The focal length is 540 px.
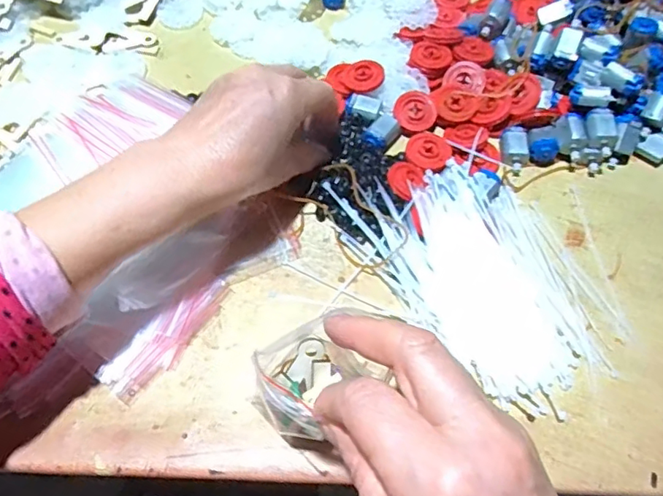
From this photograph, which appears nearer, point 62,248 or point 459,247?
point 62,248

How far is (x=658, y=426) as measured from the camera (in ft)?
1.02

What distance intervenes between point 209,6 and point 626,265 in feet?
1.30

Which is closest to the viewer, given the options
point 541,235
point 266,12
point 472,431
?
point 472,431

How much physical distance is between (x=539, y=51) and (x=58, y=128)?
1.223ft

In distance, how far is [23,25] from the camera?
1.545 ft

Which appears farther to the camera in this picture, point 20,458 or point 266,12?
point 266,12

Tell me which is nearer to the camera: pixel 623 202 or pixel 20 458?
pixel 20 458

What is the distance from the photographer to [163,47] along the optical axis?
46.6 centimetres

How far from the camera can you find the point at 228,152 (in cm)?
30.9

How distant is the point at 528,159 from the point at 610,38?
116 millimetres

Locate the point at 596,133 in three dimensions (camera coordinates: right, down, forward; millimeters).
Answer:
(186, -81, 382)

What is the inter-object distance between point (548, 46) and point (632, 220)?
0.14 metres

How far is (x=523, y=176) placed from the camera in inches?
15.71

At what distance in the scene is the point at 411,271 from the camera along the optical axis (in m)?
0.35

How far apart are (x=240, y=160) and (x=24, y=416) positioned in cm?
19.9

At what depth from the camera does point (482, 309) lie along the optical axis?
345mm

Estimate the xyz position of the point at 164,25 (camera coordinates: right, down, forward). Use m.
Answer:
(-0.146, -0.195, 0.476)

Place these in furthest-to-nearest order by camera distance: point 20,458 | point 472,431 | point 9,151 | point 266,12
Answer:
1. point 266,12
2. point 9,151
3. point 20,458
4. point 472,431

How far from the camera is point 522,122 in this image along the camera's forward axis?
403 millimetres

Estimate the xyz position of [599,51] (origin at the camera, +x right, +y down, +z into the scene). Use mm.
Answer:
(201, -148, 408)

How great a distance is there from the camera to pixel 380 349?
0.21m

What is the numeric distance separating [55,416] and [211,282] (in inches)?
4.75
